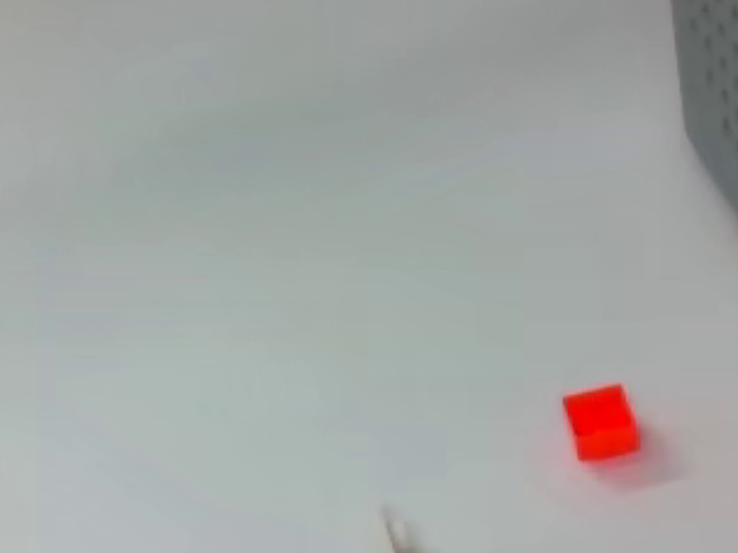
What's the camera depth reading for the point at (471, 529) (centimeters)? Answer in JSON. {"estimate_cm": 38.6}
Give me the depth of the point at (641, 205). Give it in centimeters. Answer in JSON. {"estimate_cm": 46.2}
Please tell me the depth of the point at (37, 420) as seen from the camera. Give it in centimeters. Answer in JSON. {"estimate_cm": 45.4}
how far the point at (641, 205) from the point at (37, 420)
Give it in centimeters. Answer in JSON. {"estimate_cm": 19.7}
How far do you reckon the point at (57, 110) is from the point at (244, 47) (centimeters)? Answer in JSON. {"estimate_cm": 7.8}
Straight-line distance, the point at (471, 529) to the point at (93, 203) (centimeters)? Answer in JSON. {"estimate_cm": 21.4}
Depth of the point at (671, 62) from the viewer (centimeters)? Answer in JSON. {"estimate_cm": 51.1}
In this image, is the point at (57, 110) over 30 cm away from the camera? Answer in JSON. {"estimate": true}
